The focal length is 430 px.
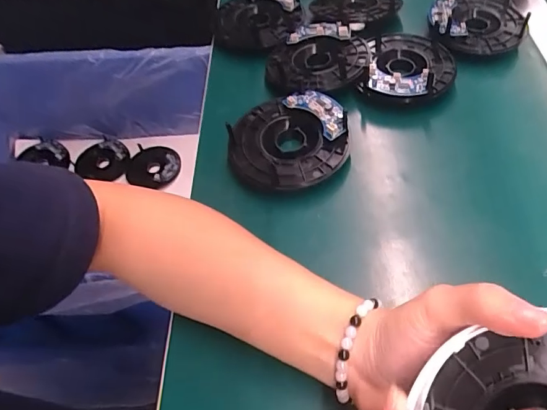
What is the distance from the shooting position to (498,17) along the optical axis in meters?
0.43

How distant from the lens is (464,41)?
0.40 m

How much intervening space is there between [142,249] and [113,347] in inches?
23.38

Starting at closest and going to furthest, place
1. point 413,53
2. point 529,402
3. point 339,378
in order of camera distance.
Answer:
point 529,402, point 339,378, point 413,53

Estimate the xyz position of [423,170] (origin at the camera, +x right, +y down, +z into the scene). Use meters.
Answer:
(0.125, -0.029, 0.340)

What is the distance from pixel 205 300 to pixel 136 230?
0.200 ft

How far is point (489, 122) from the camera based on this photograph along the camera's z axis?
0.36 metres

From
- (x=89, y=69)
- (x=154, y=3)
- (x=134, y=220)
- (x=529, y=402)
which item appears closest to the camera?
(x=529, y=402)

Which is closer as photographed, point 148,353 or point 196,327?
point 196,327

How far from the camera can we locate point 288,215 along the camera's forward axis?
13.25 inches

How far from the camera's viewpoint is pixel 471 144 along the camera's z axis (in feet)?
1.15

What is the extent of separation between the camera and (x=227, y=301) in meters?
0.25

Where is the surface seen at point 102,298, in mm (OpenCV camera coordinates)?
(-196, 108, 538)

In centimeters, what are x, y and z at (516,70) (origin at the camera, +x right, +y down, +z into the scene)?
(24.2, -13.4, 39.0)

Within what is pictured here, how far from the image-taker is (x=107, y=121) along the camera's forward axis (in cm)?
88.0

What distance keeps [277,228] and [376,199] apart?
8.1 cm

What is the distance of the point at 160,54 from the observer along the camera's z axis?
732mm

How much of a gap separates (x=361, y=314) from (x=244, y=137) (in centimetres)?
20.5

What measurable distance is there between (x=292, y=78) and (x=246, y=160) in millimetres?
105

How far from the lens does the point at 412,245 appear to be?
0.30 metres

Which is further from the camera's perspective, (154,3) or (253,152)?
(154,3)

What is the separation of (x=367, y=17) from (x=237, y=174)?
0.747ft

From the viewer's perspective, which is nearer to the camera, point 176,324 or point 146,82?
point 176,324
